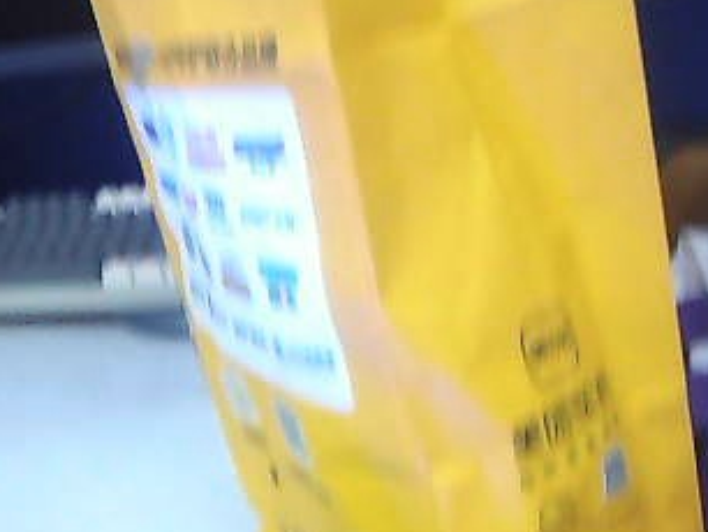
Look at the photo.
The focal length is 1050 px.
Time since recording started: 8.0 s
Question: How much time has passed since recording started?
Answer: 8.0 seconds

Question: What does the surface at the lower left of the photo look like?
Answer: A plain, pale, blurry surface

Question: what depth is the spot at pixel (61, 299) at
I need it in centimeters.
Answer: 69.5 cm

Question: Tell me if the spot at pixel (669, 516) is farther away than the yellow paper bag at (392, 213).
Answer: Yep

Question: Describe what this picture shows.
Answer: A blurry close-up of a yellow bag or package with a white printed panel on one side and dark printing on another, against a dark and pale background.

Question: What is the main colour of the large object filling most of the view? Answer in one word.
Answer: Yellow

